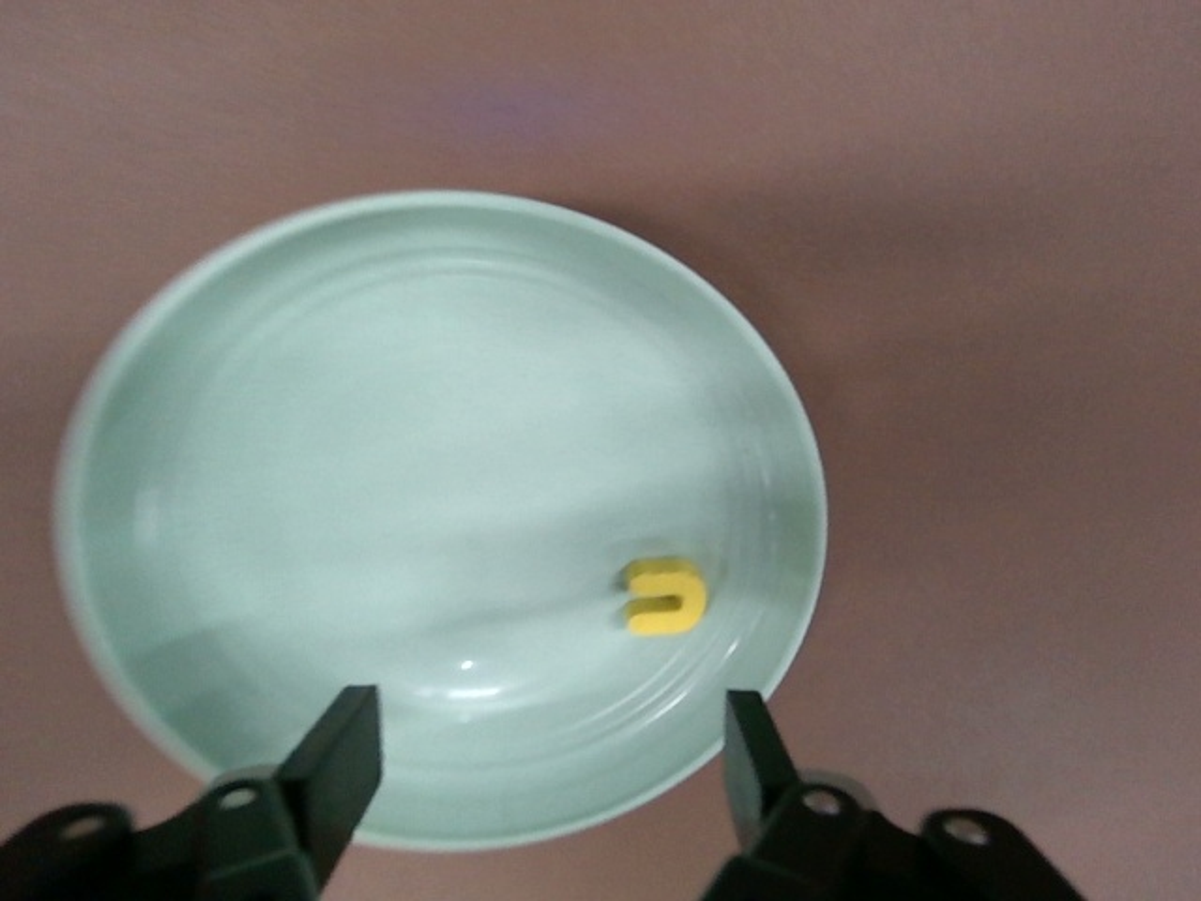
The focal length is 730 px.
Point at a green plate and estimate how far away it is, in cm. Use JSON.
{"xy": [378, 378], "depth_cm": 19.4}
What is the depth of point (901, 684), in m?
0.26
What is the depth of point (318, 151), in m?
0.17
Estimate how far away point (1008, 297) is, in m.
0.21
